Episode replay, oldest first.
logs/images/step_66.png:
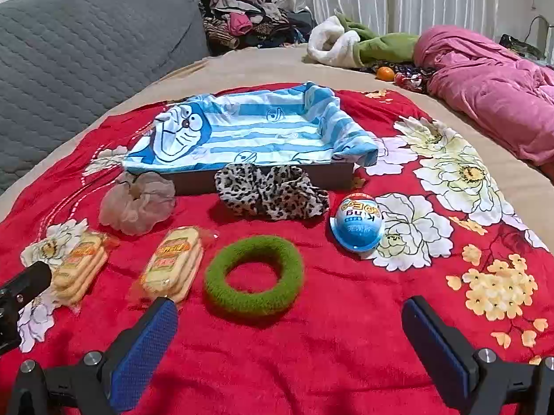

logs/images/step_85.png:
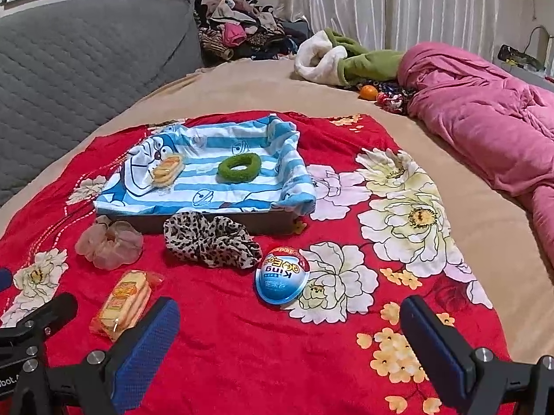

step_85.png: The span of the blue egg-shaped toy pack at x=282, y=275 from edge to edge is 0.05 m.
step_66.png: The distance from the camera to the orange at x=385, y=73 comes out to 0.81 m.
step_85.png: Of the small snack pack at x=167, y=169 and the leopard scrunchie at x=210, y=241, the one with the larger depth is the small snack pack.
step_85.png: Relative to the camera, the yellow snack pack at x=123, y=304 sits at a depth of 0.22 m.
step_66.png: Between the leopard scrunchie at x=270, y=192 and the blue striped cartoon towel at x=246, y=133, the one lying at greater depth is the blue striped cartoon towel.
